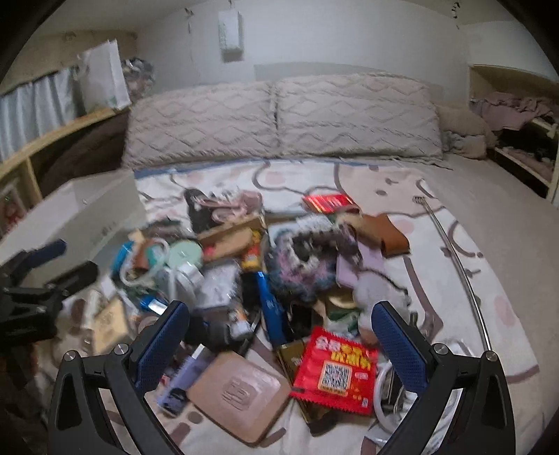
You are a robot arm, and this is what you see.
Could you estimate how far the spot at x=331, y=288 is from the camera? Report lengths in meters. The spot at x=331, y=288 sits about 0.212 m away.
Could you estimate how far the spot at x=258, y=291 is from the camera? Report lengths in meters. It's 0.214 m away.
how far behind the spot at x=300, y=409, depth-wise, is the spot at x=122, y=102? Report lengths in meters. Something like 0.505 m.
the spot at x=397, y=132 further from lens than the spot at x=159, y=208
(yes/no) yes
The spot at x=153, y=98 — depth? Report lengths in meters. Close to 0.669 m.
